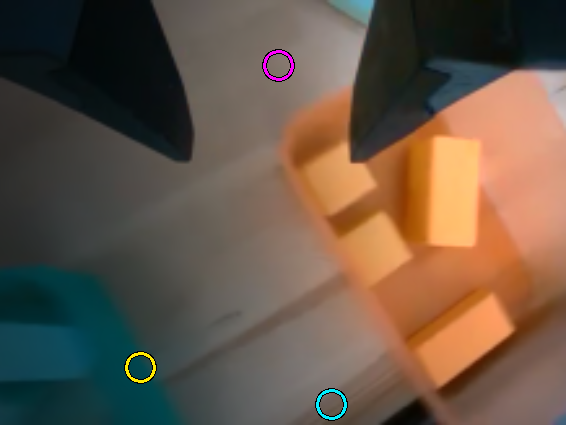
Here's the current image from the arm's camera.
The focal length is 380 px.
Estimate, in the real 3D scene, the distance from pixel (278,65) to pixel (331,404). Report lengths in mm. Approximately 203 mm
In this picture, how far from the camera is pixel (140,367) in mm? Approximately 207 mm
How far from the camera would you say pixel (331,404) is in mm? Approximately 227 mm
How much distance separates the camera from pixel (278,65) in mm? Approximately 223 mm
